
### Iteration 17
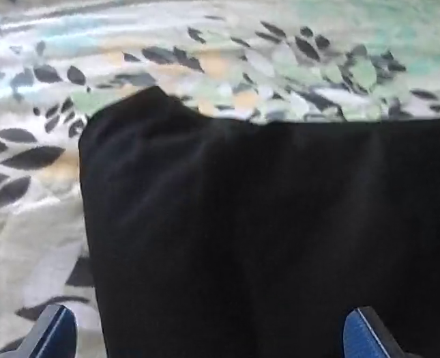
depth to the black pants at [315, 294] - 185 mm
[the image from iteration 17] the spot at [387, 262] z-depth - 197 mm

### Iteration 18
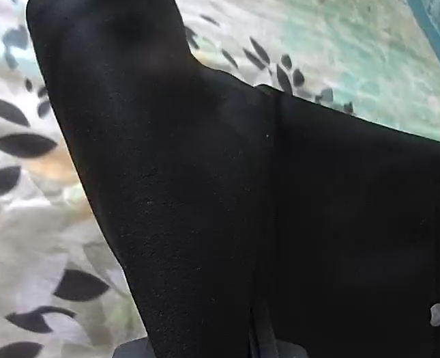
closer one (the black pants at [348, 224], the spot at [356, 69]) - the black pants at [348, 224]
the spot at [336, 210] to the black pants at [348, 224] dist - 9 mm
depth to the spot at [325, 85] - 514 mm
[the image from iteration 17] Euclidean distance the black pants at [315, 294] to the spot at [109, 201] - 118 mm
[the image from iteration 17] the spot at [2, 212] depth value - 242 mm
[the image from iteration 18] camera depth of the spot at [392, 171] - 204 mm
